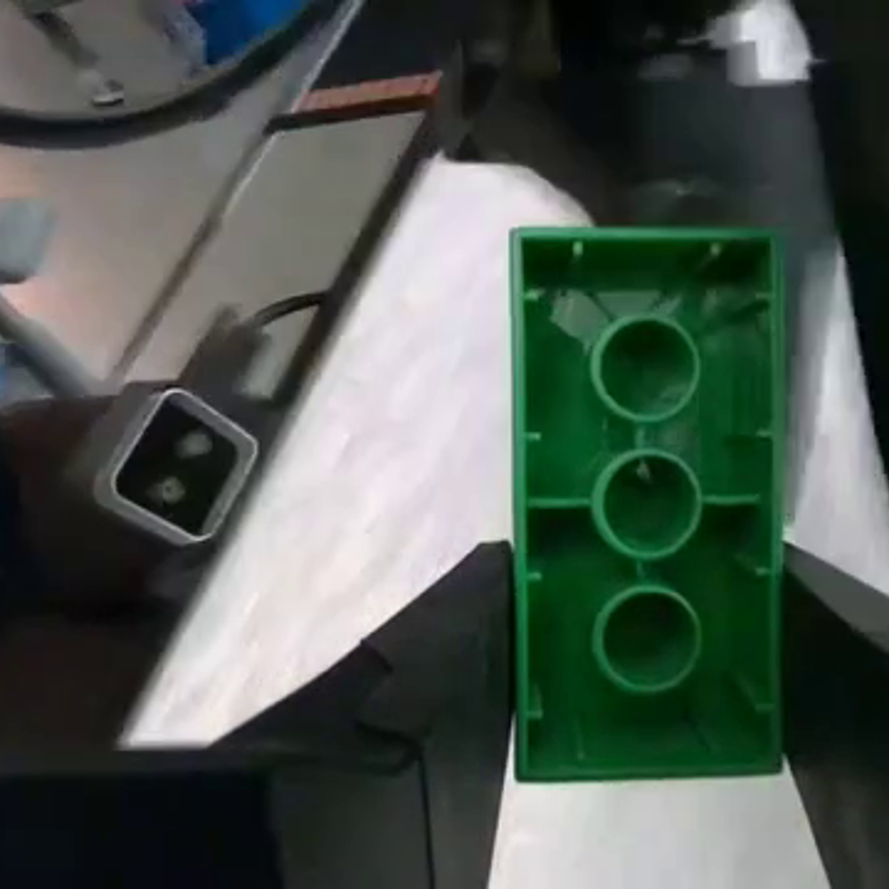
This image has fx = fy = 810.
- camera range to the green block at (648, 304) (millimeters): 103
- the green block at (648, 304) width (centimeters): 3
